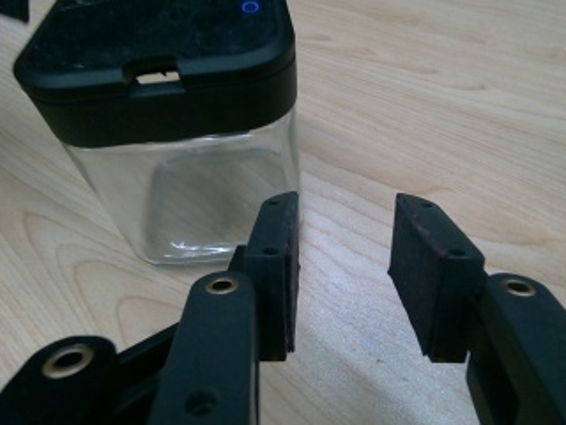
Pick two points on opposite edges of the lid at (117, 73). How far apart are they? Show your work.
Real size: about 6.8 cm
Edge pixels: (15, 73), (294, 73)
Size in the image = 294 - 15 = 279 px
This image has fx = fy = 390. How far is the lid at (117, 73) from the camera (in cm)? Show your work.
Distance from the camera = focal length * real size / size in the image = 390 * 6.8 / 279 = 9.5 cm
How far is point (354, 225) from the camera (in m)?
0.170
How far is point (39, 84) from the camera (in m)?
0.089
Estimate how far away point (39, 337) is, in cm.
14.0
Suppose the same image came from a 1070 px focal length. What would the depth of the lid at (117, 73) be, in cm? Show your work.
Distance from the camera = focal length * real size / size in the image = 1070 * 6.8 / 279 = 26.1 cm
